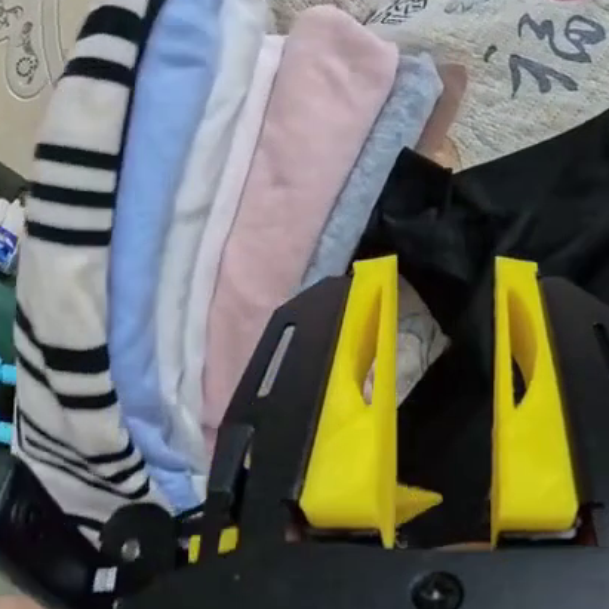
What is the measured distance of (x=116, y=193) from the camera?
175 millimetres

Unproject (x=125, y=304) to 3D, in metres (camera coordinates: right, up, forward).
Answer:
(-0.085, -0.001, 0.194)

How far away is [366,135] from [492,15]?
0.196 metres

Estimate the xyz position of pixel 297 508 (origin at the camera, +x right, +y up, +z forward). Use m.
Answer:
(-0.003, -0.034, 0.067)

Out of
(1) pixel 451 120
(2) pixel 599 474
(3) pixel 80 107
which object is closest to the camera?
(2) pixel 599 474

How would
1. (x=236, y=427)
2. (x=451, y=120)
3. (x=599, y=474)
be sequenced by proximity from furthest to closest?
(x=451, y=120) > (x=236, y=427) > (x=599, y=474)

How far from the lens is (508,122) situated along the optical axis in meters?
0.260

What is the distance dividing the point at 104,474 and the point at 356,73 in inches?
10.54

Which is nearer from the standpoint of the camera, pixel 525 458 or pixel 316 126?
pixel 525 458

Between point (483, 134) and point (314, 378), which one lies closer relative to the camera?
point (314, 378)

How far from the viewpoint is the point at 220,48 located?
198 millimetres

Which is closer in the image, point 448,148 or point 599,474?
point 599,474

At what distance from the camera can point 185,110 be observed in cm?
19.4

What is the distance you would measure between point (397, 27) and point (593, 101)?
0.814 feet

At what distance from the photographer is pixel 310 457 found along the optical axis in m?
0.072

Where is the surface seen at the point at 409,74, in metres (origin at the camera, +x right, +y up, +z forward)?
(0.066, 0.161, 0.259)

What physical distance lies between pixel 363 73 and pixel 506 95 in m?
0.120

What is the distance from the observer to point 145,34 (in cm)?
15.9

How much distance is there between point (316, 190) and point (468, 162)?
11.9 centimetres

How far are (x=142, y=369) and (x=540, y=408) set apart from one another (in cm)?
19.2

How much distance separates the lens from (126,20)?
143mm

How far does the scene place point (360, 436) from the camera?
0.239ft

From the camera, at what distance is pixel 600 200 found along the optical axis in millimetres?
177
